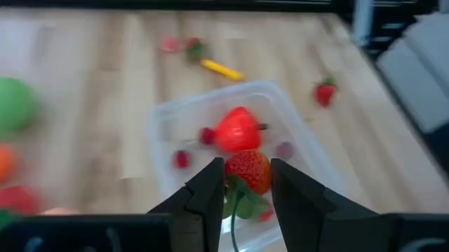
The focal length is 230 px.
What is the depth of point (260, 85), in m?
0.280
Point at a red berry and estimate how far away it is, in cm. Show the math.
Position in the image: (181, 157)
Edge pixels: (182, 150), (182, 168)
Apparent size = 168 − 150 = 18 px
True size ≈ 2.2 cm
Distance = focal length × true size ÷ apparent size = 230 × 2.2 ÷ 18 = 28.1 cm
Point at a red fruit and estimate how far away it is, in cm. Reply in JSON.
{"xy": [247, 164], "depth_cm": 10.3}
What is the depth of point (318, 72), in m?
0.407
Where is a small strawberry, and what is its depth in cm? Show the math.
Position in the image: (325, 90)
Edge pixels: (318, 84), (331, 97)
Apparent size = √((331 − 318)² + (97 − 84)²) = 18 px
True size ≈ 2.8 cm
Distance = focal length × true size ÷ apparent size = 230 × 2.8 ÷ 18 = 35.8 cm
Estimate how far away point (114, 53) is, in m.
0.358
